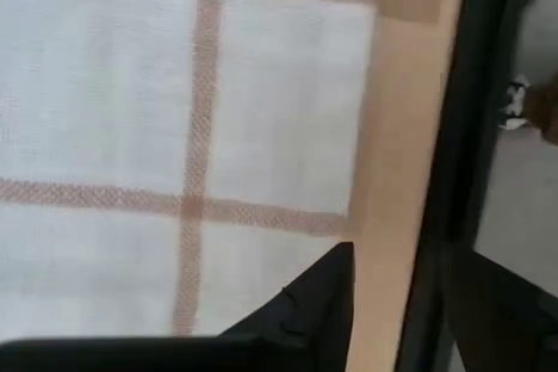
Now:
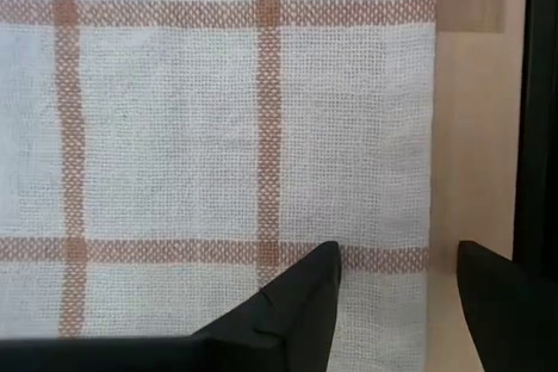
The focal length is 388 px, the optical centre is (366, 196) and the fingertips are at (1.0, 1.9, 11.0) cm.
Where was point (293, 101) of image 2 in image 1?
[231, 61]
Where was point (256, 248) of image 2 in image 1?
[181, 201]
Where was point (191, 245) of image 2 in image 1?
[111, 192]
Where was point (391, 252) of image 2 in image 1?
[313, 212]
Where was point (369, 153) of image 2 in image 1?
[301, 121]
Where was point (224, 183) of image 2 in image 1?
[151, 134]
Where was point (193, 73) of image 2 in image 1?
[126, 16]
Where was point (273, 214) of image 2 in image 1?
[201, 169]
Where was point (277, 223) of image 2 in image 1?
[203, 179]
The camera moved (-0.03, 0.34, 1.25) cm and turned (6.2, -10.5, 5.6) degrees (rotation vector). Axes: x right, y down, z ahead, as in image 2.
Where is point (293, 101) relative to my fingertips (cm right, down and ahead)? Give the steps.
Same point in image 1: (231, 61)
Lens distortion: small
Without the rotation = (231, 61) rotated by (-6.2, 10.5, -5.6) degrees = (300, 121)
Shift in y = 121 - 101 = 20 px
Pixels from centre = 121 - 196 = -75 px
Depth = (focal length * move down - pixels from centre * move ahead) / shift = (388 * 0.34 - (-75) * 1.25) / 20 = (131.92 - (-93.75)) / 20 = 225.67 / 20 = 11.3 cm
Right of the camera = (x - centre x) * depth / focal length = (293 - 366) * 11.3 / 388 = -2.1 cm
Down from the camera = (y - centre y) * depth / focal length = (101 - 196) * 11.3 / 388 = -2.8 cm
Offset = (right, down, depth) - fingertips = (-2.1, -2.8, 11.3) - (1.0, 1.9, 11.0) = (-3.1, -4.7, 0.3) cm
Is that point where the fingertips would close? no
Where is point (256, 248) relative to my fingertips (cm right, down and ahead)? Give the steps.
Same point in image 1: (181, 201)
Lens distortion: small, but the shift is too small to rely on once the turn is undone
Depth by eye: about 11.2 cm
Right of the camera = (x - centre x) * depth / focal length = (256 - 366) * 11.2 / 388 = -3.2 cm
Down from the camera = (y - centre y) * depth / focal length = (248 - 196) * 11.2 / 388 = 1.5 cm
Offset = (right, down, depth) - fingertips = (-3.2, 1.5, 11.2) - (1.0, 1.9, 11.0) = (-4.2, -0.4, 0.2) cm
Is that point where the fingertips would close? maybe
